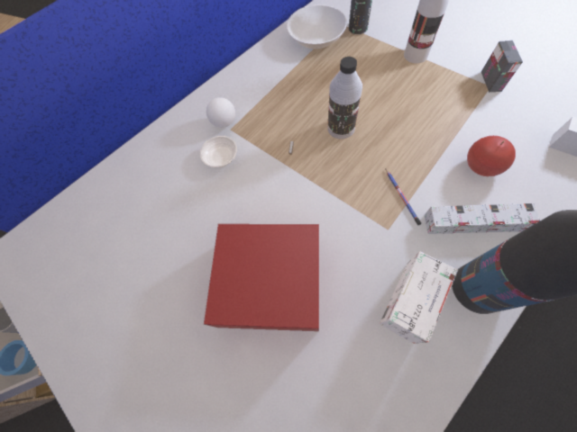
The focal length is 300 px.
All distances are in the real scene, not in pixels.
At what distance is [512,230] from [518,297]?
0.22 meters

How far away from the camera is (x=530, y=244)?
34.2 centimetres

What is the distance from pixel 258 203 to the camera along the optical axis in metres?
0.64

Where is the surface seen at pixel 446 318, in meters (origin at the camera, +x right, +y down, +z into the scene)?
(0.271, 0.175, 0.518)

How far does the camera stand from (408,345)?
50.6cm

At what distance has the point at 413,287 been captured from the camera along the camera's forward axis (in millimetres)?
470

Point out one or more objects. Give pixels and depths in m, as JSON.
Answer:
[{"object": "bottle", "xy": [344, 100], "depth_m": 0.582}, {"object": "box", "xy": [265, 277], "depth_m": 0.495}, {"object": "ball", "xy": [220, 112], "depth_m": 0.675}, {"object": "bowl", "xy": [316, 25], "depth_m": 0.843}]

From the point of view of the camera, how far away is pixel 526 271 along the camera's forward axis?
1.160ft

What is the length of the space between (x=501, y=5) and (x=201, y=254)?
1.02 meters

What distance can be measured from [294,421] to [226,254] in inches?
11.24

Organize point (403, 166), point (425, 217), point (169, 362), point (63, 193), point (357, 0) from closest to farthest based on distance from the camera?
point (169, 362)
point (425, 217)
point (403, 166)
point (63, 193)
point (357, 0)

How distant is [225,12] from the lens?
3.068 feet

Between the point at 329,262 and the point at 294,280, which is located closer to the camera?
the point at 294,280

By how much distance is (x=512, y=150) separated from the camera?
563 millimetres

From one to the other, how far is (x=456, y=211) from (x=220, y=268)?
0.43 meters

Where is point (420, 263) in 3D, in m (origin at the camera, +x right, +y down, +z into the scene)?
(0.211, 0.076, 0.484)

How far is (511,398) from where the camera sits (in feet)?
3.27

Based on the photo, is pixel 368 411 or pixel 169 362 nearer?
pixel 368 411
